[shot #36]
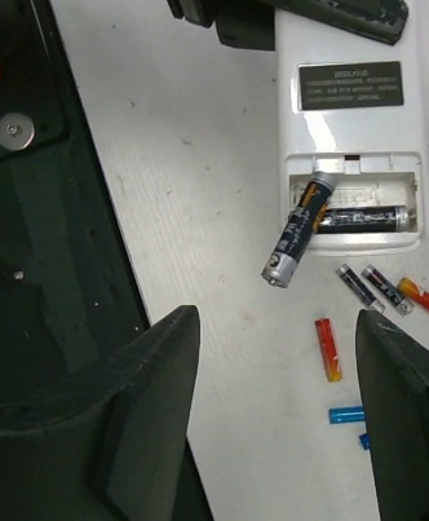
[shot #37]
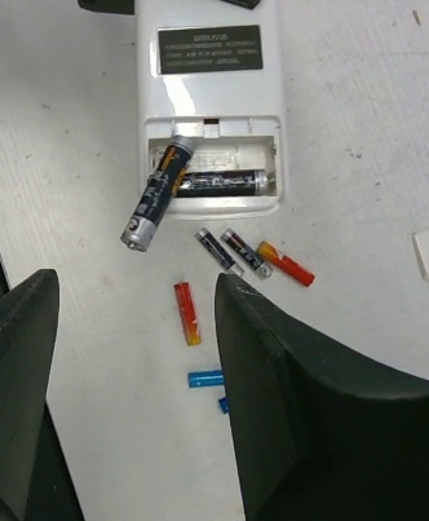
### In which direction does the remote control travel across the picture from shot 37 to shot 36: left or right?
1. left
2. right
2

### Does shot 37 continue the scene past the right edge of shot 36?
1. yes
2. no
1

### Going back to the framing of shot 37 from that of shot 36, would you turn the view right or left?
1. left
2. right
2

